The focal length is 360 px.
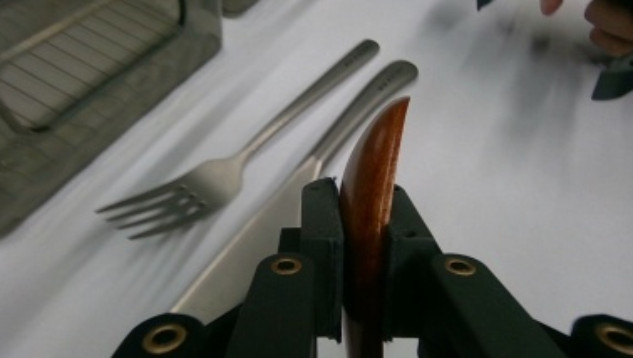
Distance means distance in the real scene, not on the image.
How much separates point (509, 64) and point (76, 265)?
0.924 feet

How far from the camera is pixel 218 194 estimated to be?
16.1 centimetres

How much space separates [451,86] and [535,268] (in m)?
0.121

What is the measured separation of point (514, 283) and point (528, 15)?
23.8 centimetres

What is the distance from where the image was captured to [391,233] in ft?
0.240

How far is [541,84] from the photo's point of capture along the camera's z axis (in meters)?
0.251

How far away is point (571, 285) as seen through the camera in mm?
171

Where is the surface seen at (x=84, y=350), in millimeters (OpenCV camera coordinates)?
(-80, 59, 123)

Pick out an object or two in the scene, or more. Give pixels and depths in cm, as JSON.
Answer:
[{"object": "brown wooden utensil", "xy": [374, 176], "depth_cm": 7.9}, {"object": "metal fork", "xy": [216, 181], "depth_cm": 16.4}]

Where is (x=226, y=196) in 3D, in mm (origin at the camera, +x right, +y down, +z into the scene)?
(-40, 8, 162)

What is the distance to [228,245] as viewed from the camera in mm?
151

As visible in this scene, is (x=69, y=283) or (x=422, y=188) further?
(x=422, y=188)

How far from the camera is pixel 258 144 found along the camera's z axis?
18.1 cm

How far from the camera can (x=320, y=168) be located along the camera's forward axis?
0.588 feet

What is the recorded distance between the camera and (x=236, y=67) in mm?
207

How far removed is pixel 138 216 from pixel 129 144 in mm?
39

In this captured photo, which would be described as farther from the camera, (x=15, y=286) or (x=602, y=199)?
(x=602, y=199)
